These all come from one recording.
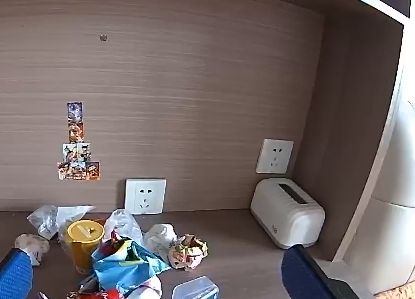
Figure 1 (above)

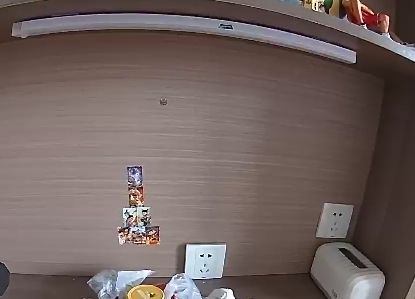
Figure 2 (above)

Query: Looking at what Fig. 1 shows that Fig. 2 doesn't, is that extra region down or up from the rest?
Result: down
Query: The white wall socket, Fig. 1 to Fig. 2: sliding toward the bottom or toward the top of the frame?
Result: toward the bottom
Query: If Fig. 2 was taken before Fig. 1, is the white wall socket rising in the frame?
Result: yes
